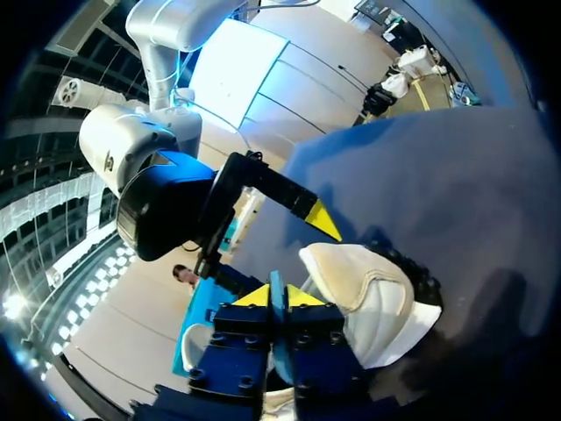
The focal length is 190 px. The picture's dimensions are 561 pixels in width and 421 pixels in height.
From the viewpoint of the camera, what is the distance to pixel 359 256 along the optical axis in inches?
4.08

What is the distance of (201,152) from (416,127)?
222.6 cm

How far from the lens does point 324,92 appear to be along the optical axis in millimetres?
1782

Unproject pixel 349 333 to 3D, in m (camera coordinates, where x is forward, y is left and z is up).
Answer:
(0.081, -0.038, -0.065)

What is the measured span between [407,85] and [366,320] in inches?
92.10

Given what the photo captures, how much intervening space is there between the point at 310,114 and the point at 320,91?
32.2 centimetres

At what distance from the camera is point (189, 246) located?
2536 millimetres

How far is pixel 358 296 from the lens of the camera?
0.084m

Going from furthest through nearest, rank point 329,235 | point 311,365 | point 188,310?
point 188,310, point 329,235, point 311,365

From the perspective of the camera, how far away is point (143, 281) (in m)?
1.861

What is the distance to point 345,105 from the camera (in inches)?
73.09

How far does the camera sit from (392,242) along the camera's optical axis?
0.183 meters

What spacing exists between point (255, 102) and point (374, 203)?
2.041 m

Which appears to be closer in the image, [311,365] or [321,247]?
[311,365]

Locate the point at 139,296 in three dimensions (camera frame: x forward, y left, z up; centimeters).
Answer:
(166.5, 174.0, -101.4)

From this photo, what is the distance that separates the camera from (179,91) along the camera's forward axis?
462 mm

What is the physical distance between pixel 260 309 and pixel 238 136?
216.5cm

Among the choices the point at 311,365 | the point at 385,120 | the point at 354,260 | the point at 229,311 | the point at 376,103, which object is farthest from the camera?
the point at 376,103

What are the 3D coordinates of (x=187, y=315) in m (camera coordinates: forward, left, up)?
(0.688, 0.424, -0.463)

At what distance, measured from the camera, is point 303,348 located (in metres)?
0.060

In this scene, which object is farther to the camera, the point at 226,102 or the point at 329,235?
the point at 226,102

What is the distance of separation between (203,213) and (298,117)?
6.837 ft

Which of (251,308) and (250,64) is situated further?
(250,64)
